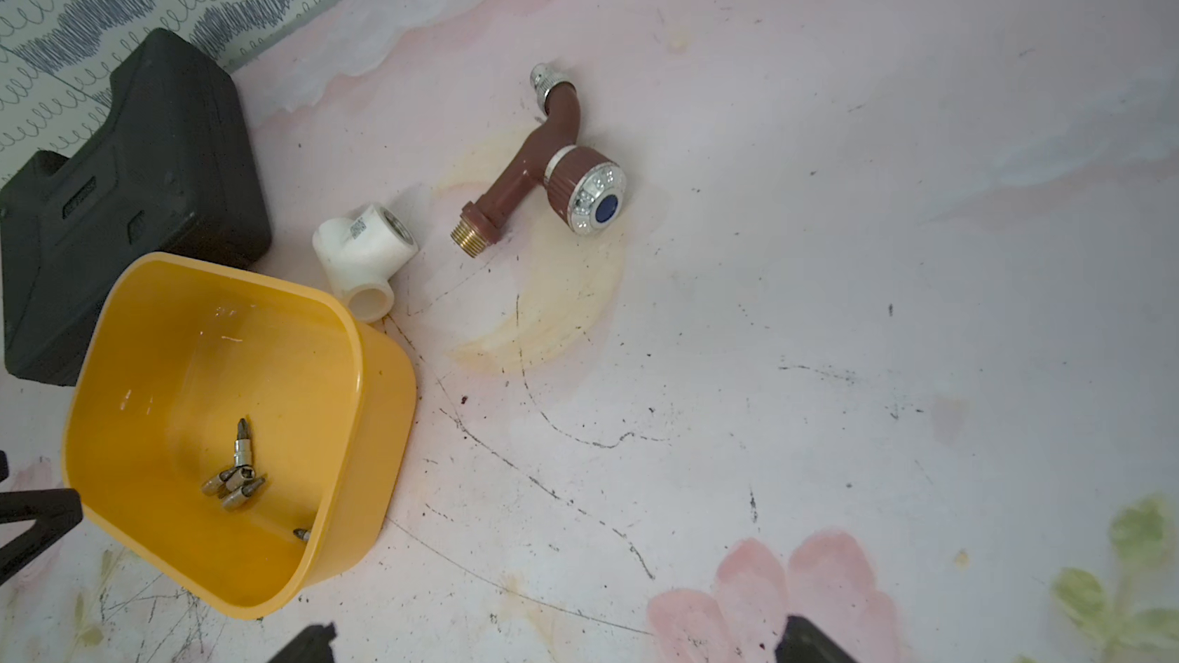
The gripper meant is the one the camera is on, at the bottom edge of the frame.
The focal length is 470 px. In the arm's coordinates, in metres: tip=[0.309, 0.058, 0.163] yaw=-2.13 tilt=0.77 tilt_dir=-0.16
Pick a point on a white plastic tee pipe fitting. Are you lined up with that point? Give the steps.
White plastic tee pipe fitting: at (362, 248)
Where the gripper would land if it went straight down: (661, 559)
Offset right in the picture ≈ -0.167 m
Offset up in the picture ≈ 0.165 m
Picture right, in the arm's axes = (cos(yaw), sin(yaw)) = (cos(-2.13), sin(-2.13)) = (-0.531, -0.848)
Picture up, in the arm's axes = (-sin(yaw), cos(yaw)) = (0.848, -0.531)
Move = offset right × picture right + offset up × picture up = -0.167 × (-0.531, -0.848) + 0.165 × (0.848, -0.531) = (0.229, 0.054) m
Goal = tip + move = (0.309, 0.058) + (0.229, 0.054) = (0.538, 0.112) m
Length of the move = √(0.229² + 0.054²) = 0.235 m
Lined up (within 0.02 m)? 0.235 ≥ 0.02, so no
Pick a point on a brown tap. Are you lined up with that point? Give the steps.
Brown tap: at (582, 178)
Where the gripper would land if it went straight down: (661, 559)
Offset right in the picture ≈ -0.025 m
Offset up in the picture ≈ 0.174 m
Picture right, in the arm's axes = (cos(yaw), sin(yaw)) = (cos(-2.13), sin(-2.13)) = (-0.531, -0.848)
Picture up, in the arm's axes = (-sin(yaw), cos(yaw)) = (0.848, -0.531)
Move = offset right × picture right + offset up × picture up = -0.025 × (-0.531, -0.848) + 0.174 × (0.848, -0.531) = (0.161, -0.071) m
Goal = tip + move = (0.309, 0.058) + (0.161, -0.071) = (0.470, -0.013) m
Length of the move = √(0.161² + (-0.071)²) = 0.176 m
Lined up (within 0.02 m)? 0.176 ≥ 0.02, so no
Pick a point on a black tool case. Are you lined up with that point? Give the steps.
Black tool case: at (157, 186)
Where the gripper would land if it went straight down: (661, 559)
Offset right in the picture ≈ -0.327 m
Offset up in the picture ≈ 0.223 m
Picture right, in the arm's axes = (cos(yaw), sin(yaw)) = (cos(-2.13), sin(-2.13)) = (-0.531, -0.848)
Picture up, in the arm's axes = (-sin(yaw), cos(yaw)) = (0.848, -0.531)
Move = offset right × picture right + offset up × picture up = -0.327 × (-0.531, -0.848) + 0.223 × (0.848, -0.531) = (0.363, 0.159) m
Goal = tip + move = (0.309, 0.058) + (0.363, 0.159) = (0.672, 0.217) m
Length of the move = √(0.363² + 0.159²) = 0.396 m
Lined up (within 0.02 m)? 0.396 ≥ 0.02, so no
